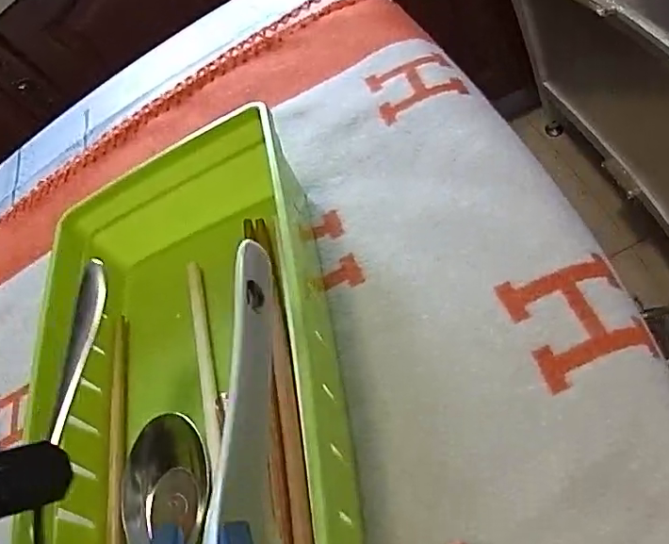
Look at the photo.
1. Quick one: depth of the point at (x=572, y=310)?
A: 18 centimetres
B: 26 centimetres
A
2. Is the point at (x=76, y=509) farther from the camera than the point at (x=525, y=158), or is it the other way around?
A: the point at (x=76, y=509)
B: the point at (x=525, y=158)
B
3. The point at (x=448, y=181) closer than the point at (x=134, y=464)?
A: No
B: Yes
A
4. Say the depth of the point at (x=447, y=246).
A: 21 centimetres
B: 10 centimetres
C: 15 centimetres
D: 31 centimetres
A
